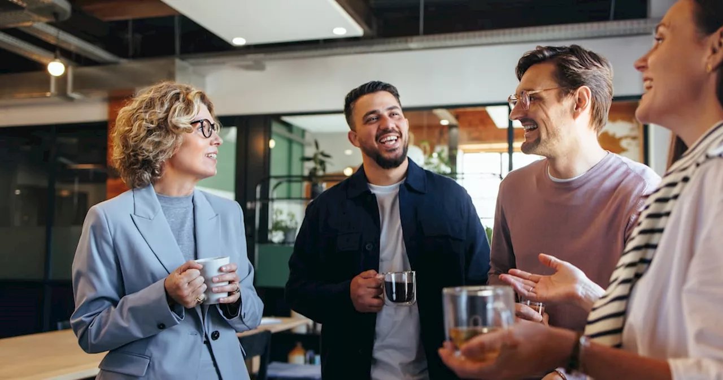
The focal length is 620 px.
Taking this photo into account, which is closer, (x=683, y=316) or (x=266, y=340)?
(x=683, y=316)

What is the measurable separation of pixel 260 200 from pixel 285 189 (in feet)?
0.94

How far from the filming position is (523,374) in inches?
39.9

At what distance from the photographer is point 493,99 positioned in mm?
5750

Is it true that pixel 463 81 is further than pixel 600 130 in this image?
Yes

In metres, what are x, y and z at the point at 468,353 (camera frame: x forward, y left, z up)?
(0.99, -0.17, -0.26)

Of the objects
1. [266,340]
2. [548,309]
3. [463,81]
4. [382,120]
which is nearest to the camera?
[548,309]

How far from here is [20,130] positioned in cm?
725

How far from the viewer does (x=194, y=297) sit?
190 cm

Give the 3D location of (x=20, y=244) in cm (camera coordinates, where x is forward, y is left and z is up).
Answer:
(713, 394, -63)

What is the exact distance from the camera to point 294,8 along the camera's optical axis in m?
4.50

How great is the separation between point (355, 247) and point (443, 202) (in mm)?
393

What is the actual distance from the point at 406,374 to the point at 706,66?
4.70ft

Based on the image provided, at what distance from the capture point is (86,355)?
9.80 feet

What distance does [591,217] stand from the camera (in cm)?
184

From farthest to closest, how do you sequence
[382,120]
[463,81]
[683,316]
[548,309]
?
[463,81] > [382,120] > [548,309] > [683,316]

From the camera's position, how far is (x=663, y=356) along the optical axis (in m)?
1.01

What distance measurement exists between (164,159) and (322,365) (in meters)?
0.97

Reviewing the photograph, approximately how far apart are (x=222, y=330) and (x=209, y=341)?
0.07m

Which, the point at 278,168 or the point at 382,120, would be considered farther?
the point at 278,168

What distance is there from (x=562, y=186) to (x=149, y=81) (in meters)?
5.15

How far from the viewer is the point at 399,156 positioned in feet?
7.86

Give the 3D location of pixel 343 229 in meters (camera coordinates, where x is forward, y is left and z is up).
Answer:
(2.38, 0.07, -0.15)
